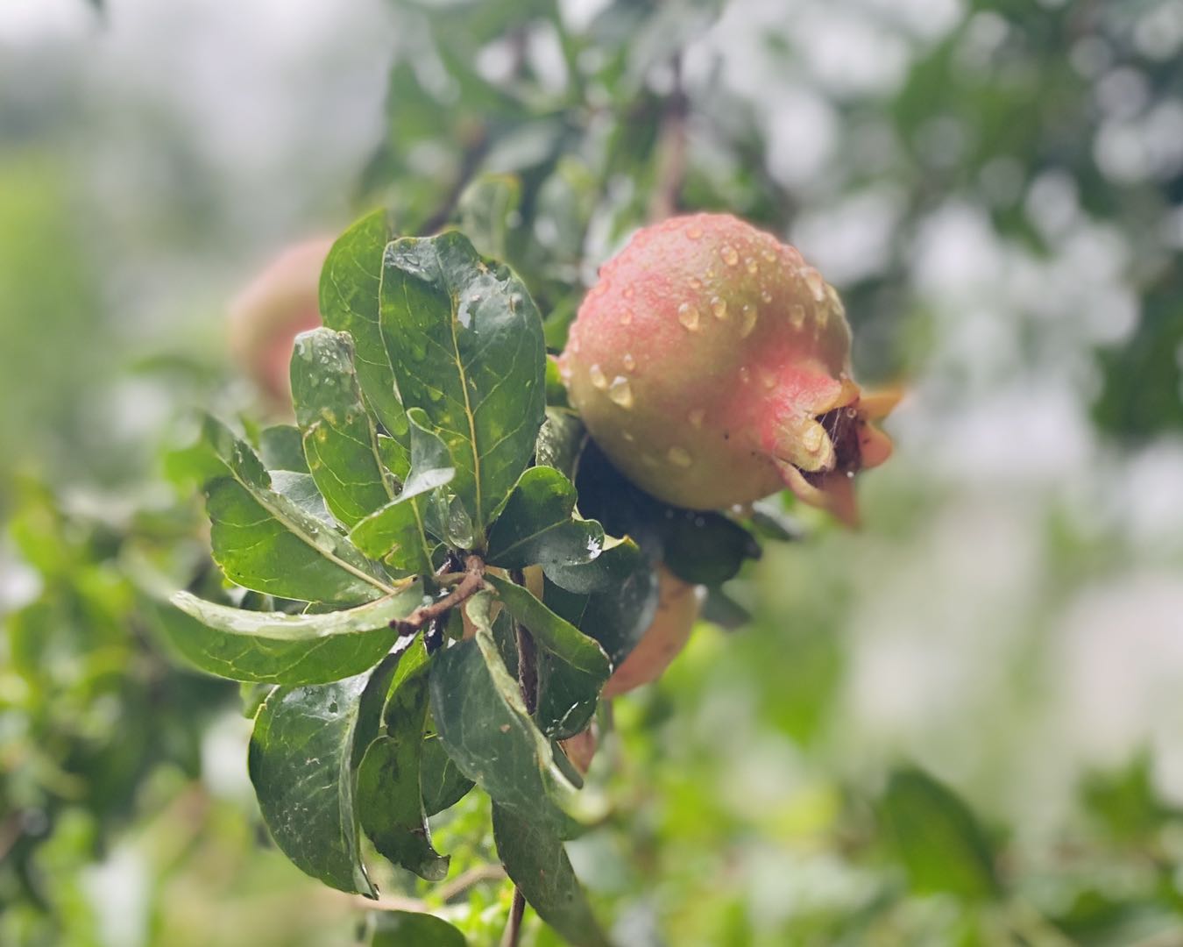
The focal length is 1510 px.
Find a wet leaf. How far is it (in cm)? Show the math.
Pixel: (465, 361)
Endpoints: (429, 238), (500, 503)
Size in pixels = √((500 - 429)² + (503 - 238)²) = 274 px
Actual size ≈ 5.7 cm
Distance from the camera = focal length · actual size / size in pixels = 1510 · 5.7 / 274 = 31.4 cm
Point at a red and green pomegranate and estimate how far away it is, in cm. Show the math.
Pixel: (720, 371)
Endpoints: (600, 274), (853, 475)
Size in pixels = √((853 - 600)² + (475 - 274)²) = 323 px
Actual size ≈ 7.3 cm
Distance from the camera = focal length · actual size / size in pixels = 1510 · 7.3 / 323 = 34.1 cm
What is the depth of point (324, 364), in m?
0.311
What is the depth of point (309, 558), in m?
0.306
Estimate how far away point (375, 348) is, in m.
0.327
